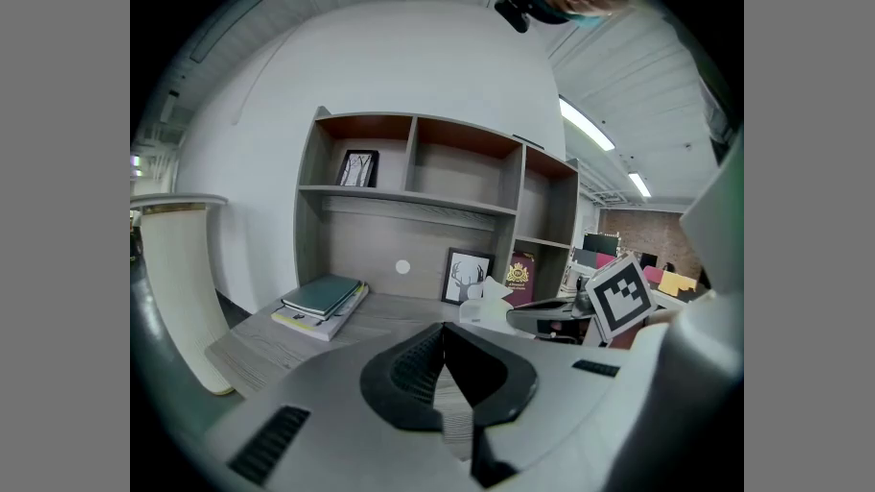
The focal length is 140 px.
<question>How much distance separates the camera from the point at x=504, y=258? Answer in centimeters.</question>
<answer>39.5 cm</answer>
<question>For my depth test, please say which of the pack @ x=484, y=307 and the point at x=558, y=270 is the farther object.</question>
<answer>the point at x=558, y=270</answer>
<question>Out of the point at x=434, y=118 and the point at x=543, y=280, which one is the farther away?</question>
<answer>the point at x=543, y=280</answer>
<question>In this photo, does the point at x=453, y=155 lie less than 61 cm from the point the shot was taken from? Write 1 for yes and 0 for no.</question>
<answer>1</answer>
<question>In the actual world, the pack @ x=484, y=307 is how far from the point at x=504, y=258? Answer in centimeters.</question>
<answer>21.7 cm</answer>
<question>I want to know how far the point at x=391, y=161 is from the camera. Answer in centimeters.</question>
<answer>42.0 cm</answer>
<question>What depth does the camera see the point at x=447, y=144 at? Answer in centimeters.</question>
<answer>41.4 cm</answer>
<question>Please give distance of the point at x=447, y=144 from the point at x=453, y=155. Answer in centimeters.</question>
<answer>4.1 cm</answer>
